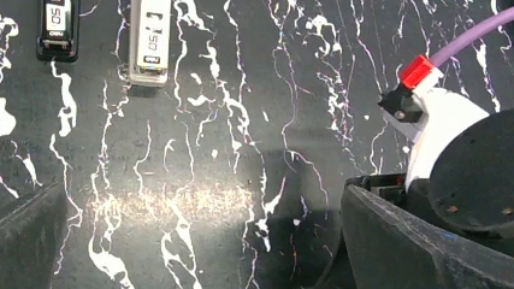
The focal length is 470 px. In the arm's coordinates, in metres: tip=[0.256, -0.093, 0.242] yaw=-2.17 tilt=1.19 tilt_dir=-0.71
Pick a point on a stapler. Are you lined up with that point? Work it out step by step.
Stapler: at (152, 10)
Going straight down, the gripper lands at: (124, 249)
Offset right in the image ≈ 0.005 m
Offset up in the image ≈ 0.180 m
Image right, in the arm's axes = (cos(yaw), sin(yaw)) = (cos(-2.17), sin(-2.17)) = (-0.564, -0.826)
Image up, in the arm's axes = (-sin(yaw), cos(yaw)) = (0.826, -0.564)
Move = offset right × image right + offset up × image up = 0.005 × (-0.564, -0.826) + 0.180 × (0.826, -0.564) = (0.146, -0.106) m
Goal = tip + move = (0.256, -0.093) + (0.146, -0.106) = (0.402, -0.199) m
Distance to move = √(0.146² + (-0.106)²) = 0.180 m
Lined up (within 0.02 m)? 0.180 ≥ 0.02, so no
